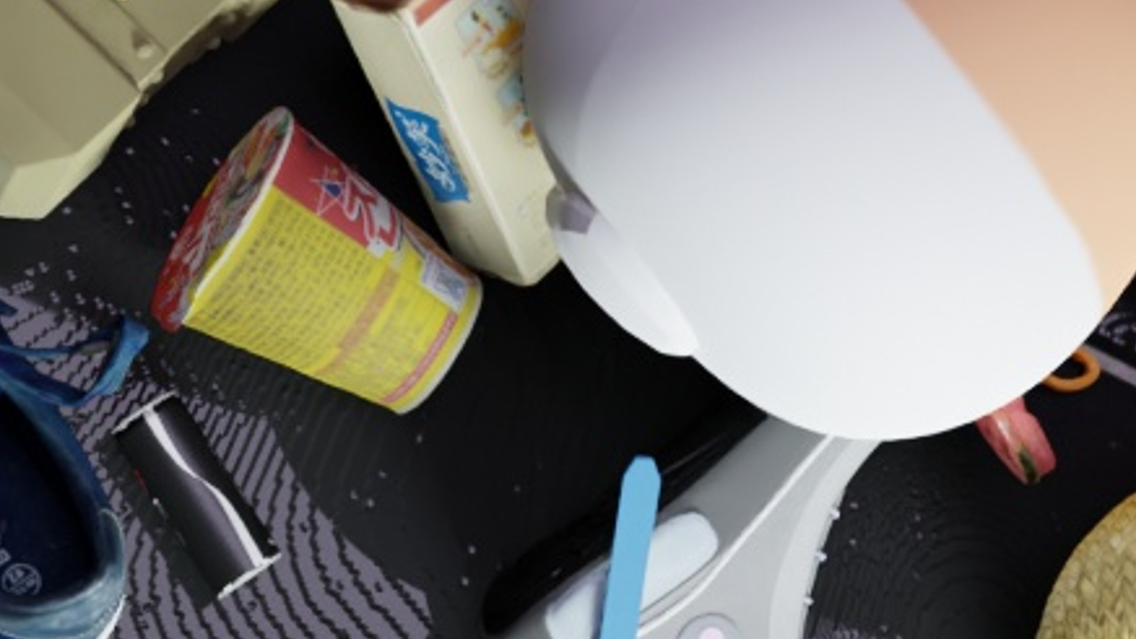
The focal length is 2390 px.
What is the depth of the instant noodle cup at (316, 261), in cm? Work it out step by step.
Edge pixels: (198, 199), (455, 363)
Physical span ≈ 12.8 cm
Span in pixels = sqrt((455 - 198)^2 + (363 - 199)^2) = 305 px
Distance = focal length * physical span / span in pixels = 2390 * 12.8 / 305 = 100.3 cm
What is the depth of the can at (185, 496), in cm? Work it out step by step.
Edge pixels: (140, 406), (249, 584)
Physical span ≈ 8.5 cm
Span in pixels = sqrt((249 - 140)^2 + (584 - 406)^2) = 209 px
Distance = focal length * physical span / span in pixels = 2390 * 8.5 / 209 = 97.2 cm
